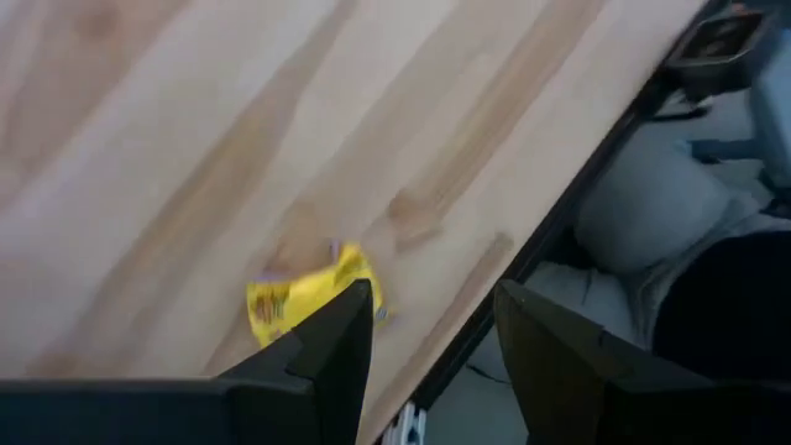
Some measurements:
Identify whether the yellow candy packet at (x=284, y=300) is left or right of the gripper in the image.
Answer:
left
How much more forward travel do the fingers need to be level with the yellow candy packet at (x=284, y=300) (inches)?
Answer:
3.3
